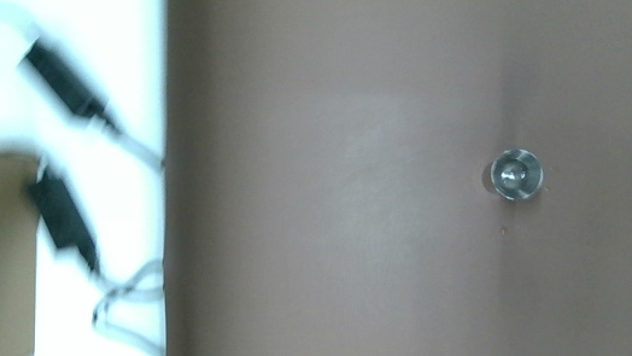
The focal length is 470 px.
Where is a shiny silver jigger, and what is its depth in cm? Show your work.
Location: (516, 170)
Edge pixels: (499, 156), (535, 192)
Apparent size = √((535 - 499)² + (192 - 156)²) = 51 px
Physical size ≈ 5.9 cm
Distance from the camera = focal length × physical size / apparent size = 470 × 5.9 / 51 = 54.4 cm
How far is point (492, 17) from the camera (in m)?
0.544
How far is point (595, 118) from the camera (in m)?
0.536
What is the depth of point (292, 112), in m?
0.581
